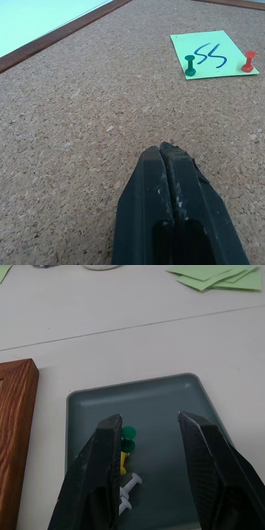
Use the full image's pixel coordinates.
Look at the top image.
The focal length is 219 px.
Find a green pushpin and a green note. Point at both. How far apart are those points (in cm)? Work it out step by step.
Green pushpin: at (190, 64), depth: about 15.4 cm
Green note: at (214, 53), depth: about 17.6 cm
Gap in the image plane: about 2.9 cm
Depth gap = 17.6 - 15.4 = 2.2 cm
Total distance = sqrt(gap in the image plane^2 + depth gap^2) = sqrt(2.9^2 + 2.2^2) = 3.6 cm
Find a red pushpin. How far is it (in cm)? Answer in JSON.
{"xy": [249, 60], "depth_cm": 15.1}
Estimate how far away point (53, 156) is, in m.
0.111
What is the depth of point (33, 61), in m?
0.176
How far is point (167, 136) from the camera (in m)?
0.117
